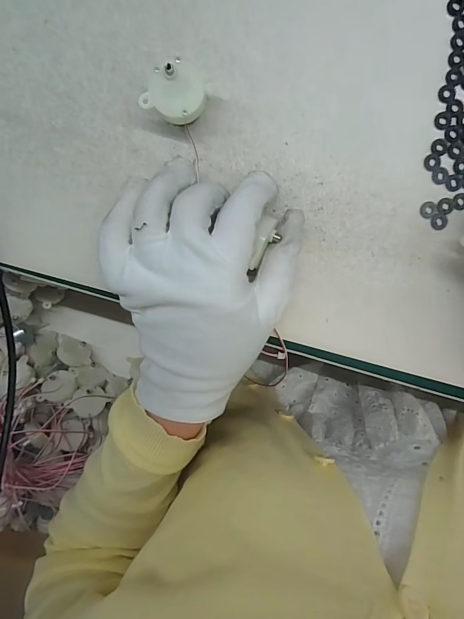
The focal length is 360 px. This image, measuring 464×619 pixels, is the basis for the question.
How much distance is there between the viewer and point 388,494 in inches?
8.05

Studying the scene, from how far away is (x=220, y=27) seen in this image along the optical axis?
22.4 centimetres

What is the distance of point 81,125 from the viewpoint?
0.231 metres

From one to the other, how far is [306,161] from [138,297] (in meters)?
0.138

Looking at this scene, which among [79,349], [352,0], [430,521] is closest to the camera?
[430,521]

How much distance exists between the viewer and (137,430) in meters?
0.240

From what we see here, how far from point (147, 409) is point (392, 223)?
0.202 meters

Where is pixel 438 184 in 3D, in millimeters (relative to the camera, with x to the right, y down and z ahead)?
(135, -81, 234)

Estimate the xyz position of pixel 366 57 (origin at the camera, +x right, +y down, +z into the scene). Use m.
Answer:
(0.084, -0.156, 0.224)

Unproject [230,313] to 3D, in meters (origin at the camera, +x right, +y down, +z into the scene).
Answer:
(-0.001, 0.002, 0.199)

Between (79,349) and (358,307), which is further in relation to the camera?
(79,349)

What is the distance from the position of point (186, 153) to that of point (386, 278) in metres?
0.156

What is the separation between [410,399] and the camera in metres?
0.287

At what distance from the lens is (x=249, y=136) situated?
0.231 meters

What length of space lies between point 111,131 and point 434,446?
300mm

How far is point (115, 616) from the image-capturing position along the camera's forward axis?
6.71 inches

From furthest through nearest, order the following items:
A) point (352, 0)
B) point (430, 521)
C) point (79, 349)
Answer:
point (79, 349) → point (352, 0) → point (430, 521)

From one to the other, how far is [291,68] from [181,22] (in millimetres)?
74

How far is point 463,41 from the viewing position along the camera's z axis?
0.733 feet

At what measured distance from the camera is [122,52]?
22.5cm

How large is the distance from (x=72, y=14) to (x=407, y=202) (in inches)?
9.50

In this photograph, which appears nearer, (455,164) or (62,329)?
(455,164)
